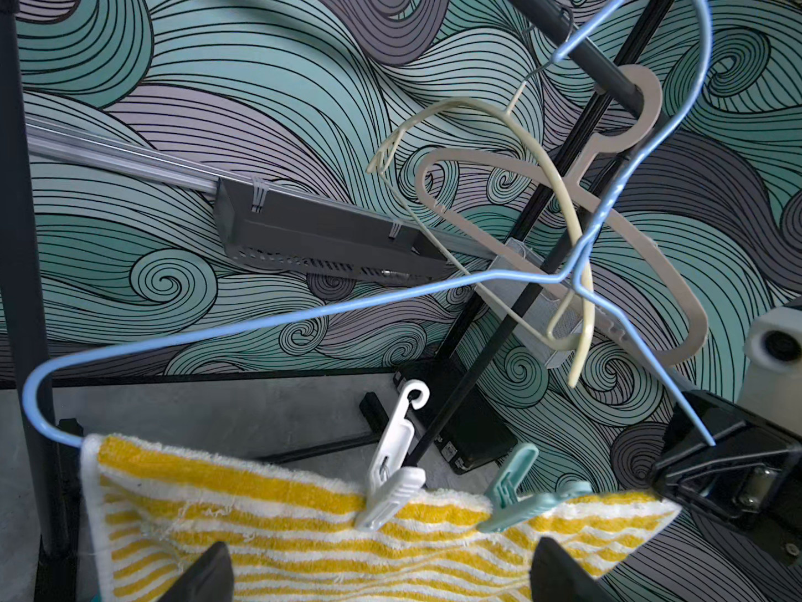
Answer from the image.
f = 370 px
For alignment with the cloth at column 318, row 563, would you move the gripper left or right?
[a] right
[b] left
b
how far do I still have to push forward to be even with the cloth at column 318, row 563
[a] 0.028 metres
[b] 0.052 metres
b
